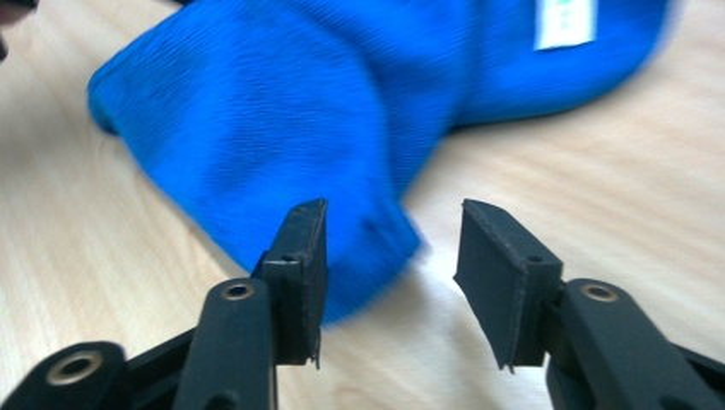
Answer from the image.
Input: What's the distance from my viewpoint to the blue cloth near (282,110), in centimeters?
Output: 15.4 cm.
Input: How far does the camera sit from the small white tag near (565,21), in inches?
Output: 6.6 in.
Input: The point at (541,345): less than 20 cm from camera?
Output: Yes.
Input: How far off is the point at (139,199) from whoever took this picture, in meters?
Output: 0.187 m.
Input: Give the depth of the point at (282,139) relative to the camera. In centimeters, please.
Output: 15.4 cm.
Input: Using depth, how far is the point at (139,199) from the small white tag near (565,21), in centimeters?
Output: 22.2 cm.
